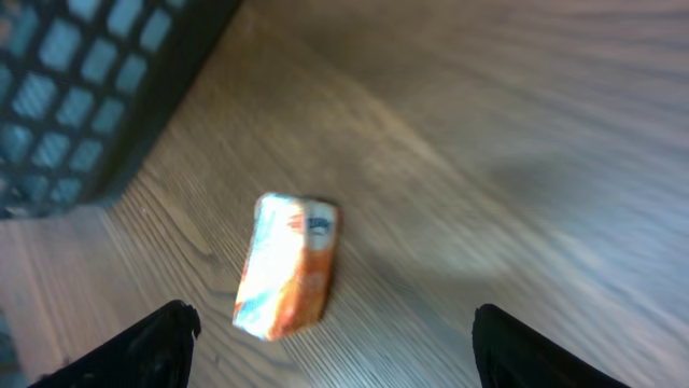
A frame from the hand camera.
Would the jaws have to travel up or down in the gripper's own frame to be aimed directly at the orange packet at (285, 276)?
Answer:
Down.
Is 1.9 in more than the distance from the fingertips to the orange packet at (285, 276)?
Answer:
No.
